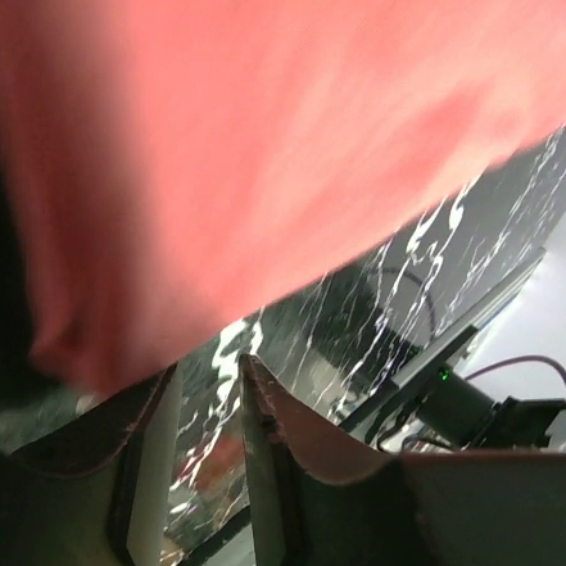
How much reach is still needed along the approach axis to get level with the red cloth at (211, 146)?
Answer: 1.4 cm
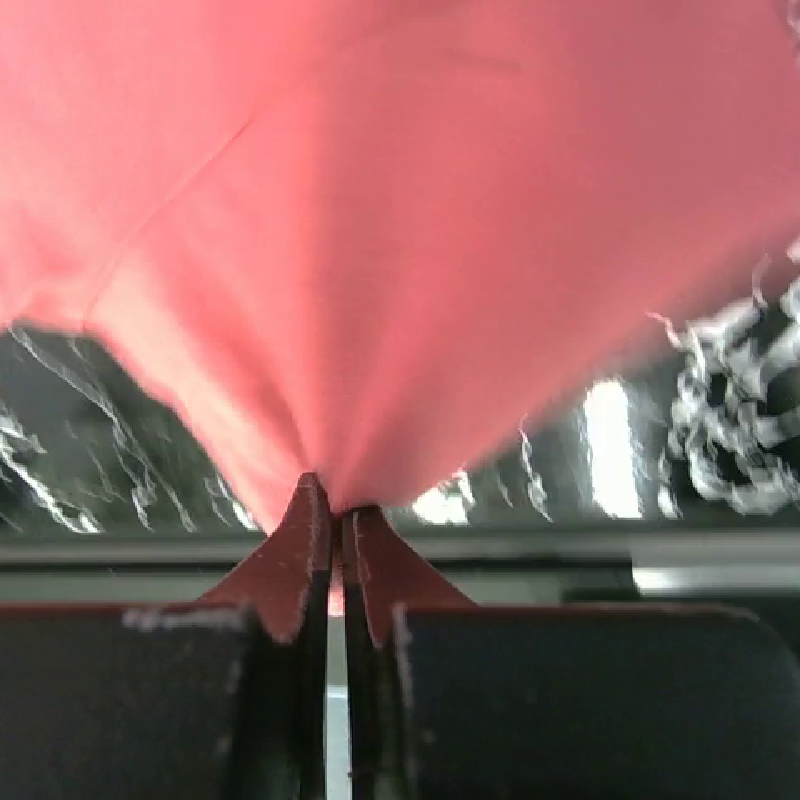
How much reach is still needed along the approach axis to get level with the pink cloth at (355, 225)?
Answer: 8.3 cm
